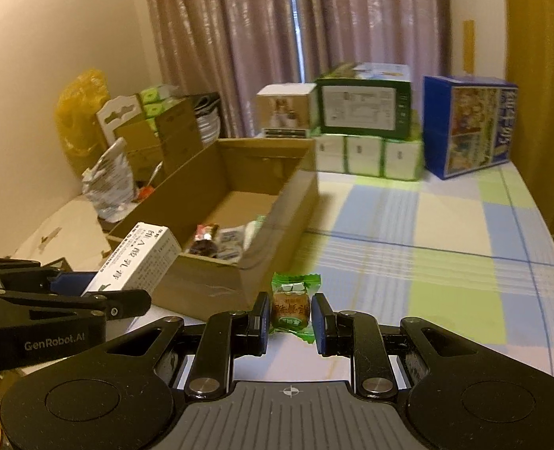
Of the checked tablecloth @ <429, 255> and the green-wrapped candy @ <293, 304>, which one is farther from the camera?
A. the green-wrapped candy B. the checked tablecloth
B

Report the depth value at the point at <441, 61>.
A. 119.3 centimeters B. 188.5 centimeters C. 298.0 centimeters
A

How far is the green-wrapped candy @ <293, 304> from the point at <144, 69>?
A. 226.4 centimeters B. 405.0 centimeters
A

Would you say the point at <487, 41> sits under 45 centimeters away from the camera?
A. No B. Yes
A

